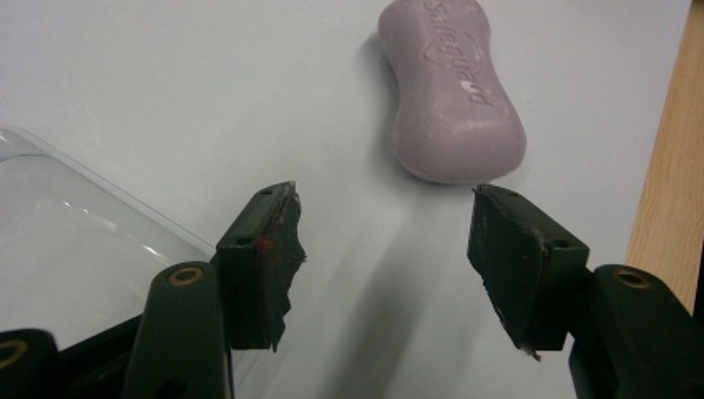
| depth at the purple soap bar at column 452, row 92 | 5.1 in |
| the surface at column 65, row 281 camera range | 5.0 in |
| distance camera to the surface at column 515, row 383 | 4.7 in |
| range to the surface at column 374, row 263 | 5.3 in |
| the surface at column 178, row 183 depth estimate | 5.7 in |
